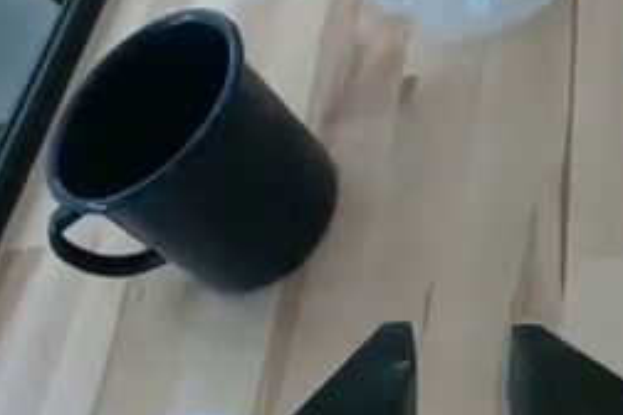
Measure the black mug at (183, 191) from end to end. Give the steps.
Real span ~ 12.1 cm
Edge pixels: (95, 70), (253, 288)
Span in pixels = sqrt((253 - 95)**2 + (288 - 70)**2) = 269 px
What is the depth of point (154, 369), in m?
0.38
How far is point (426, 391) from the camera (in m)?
0.30
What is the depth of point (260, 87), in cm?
33.1
